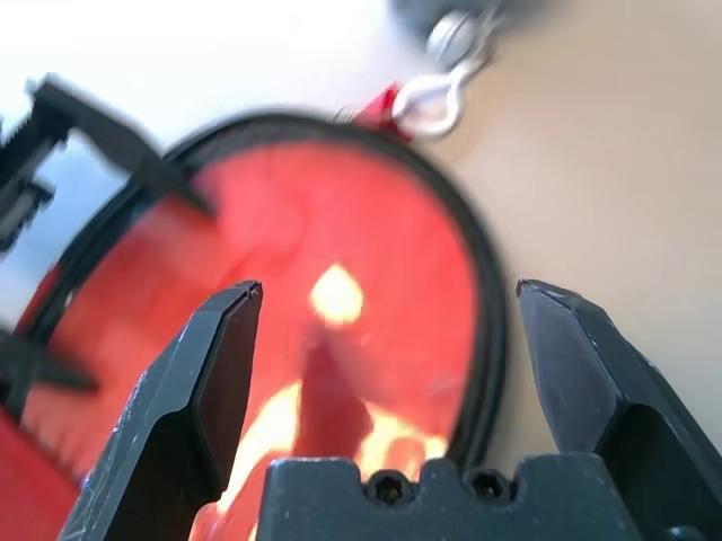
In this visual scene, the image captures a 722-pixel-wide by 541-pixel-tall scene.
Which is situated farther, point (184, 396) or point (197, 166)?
point (197, 166)

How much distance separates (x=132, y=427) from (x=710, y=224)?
0.174 meters

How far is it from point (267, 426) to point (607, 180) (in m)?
0.147

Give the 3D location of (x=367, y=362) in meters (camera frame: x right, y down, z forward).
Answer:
(0.004, 0.031, 0.150)

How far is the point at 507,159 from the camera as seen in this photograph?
0.562 ft

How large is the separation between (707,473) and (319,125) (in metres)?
0.173

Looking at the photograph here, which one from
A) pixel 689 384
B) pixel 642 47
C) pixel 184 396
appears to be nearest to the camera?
pixel 184 396

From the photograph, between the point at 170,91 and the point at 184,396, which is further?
the point at 170,91

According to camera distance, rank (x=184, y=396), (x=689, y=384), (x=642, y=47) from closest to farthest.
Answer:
(x=184, y=396) < (x=689, y=384) < (x=642, y=47)

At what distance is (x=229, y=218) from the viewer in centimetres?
18.6

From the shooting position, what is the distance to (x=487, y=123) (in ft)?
0.590

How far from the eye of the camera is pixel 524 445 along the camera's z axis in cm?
13.2

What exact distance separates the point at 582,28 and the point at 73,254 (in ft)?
0.791

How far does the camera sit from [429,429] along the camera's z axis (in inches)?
5.41

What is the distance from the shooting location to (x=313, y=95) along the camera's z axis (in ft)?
0.685

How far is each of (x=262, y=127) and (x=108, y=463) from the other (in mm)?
165

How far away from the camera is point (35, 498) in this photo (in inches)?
6.00

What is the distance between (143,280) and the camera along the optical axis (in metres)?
0.184

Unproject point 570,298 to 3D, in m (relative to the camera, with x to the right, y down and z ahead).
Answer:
(0.051, 0.007, 0.105)

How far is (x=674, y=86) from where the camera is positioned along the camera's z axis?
167 mm

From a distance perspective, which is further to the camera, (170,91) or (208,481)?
(170,91)

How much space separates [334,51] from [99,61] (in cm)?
14.6

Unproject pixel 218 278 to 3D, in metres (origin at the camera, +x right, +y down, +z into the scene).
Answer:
(-0.054, 0.003, 0.176)
